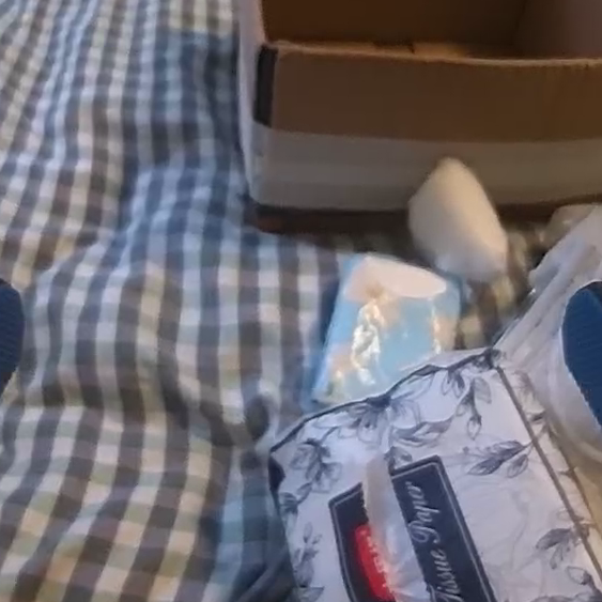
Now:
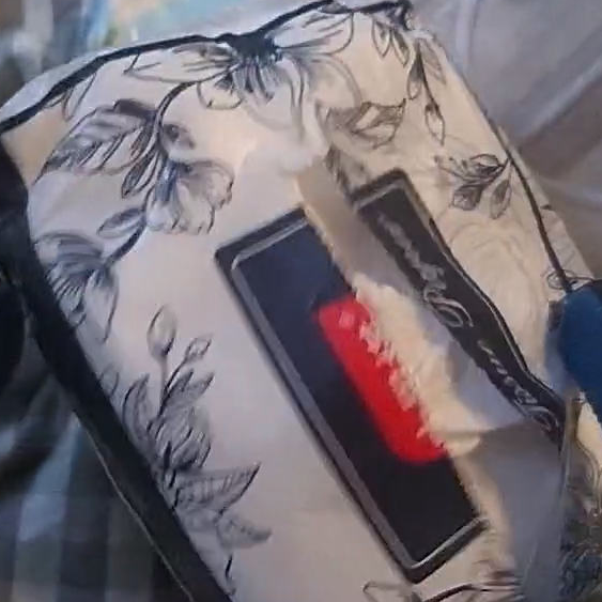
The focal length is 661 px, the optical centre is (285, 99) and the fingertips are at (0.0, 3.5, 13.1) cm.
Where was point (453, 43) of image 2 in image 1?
[548, 390]
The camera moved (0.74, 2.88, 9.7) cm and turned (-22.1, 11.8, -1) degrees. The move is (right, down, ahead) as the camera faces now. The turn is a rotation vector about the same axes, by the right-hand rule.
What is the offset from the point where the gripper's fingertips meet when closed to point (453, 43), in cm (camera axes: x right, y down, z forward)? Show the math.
In image 1: (548, 390)
Lens distortion: too large to triangulate
Estimated depth ≈ 14.5 cm
Right of the camera = (x - centre x) * depth / focal length = (453 - 285) * 14.5 / 661 = 3.7 cm
Down from the camera = (y - centre y) * depth / focal length = (43 - 99) * 14.5 / 661 = -1.2 cm
From the fingertips = (right, down, depth) - fingertips = (3.7, -1.2, 14.5) - (0.0, 3.5, 13.1) = (3.7, -4.7, 1.4) cm
Would the fingertips close on that exact spot? no
